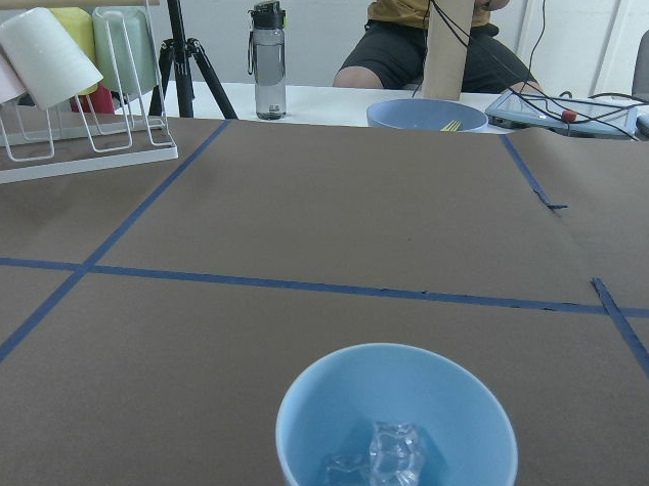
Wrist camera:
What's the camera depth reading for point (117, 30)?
From where the picture was taken, point (117, 30) is about 52.6 centimetres away.
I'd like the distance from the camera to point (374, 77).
Seen from the camera, point (374, 77) lies at a depth of 137.1 centimetres.
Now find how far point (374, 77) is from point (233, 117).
distance from point (233, 117) to point (374, 77) is roughly 58.7 centimetres
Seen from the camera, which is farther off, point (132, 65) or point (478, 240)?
Depth comparison of point (132, 65) and point (478, 240): the farther is point (132, 65).
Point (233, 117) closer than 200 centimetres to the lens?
Yes
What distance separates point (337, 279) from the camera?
Measured from the camera, point (337, 279) is 37.1 centimetres away.
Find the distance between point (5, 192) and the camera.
The distance between the lens and point (5, 192) is 49.3 centimetres.
